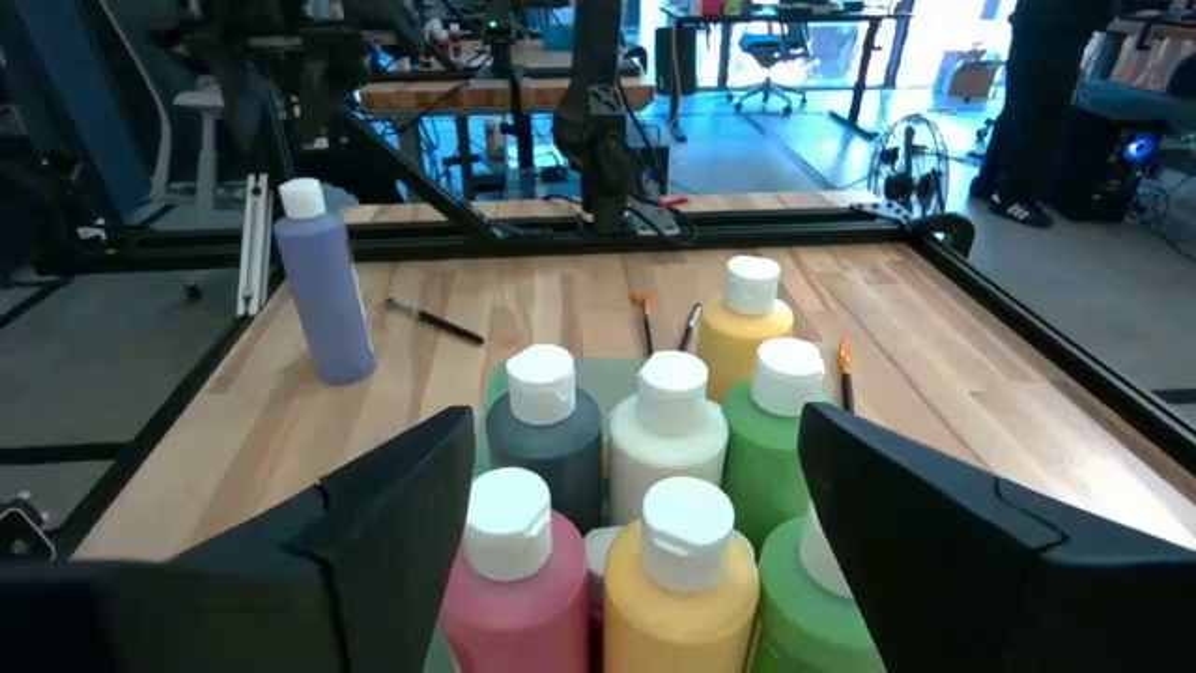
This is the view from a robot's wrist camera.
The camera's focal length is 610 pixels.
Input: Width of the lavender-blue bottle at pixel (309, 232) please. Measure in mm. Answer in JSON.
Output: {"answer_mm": 46}
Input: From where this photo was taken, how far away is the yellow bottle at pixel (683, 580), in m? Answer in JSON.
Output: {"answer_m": 0.18}
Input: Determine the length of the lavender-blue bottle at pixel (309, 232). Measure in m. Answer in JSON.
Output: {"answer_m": 0.16}
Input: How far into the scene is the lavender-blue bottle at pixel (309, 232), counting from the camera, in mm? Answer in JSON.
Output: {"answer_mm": 431}
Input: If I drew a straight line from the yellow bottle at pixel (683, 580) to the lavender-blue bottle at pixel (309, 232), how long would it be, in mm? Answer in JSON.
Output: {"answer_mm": 371}
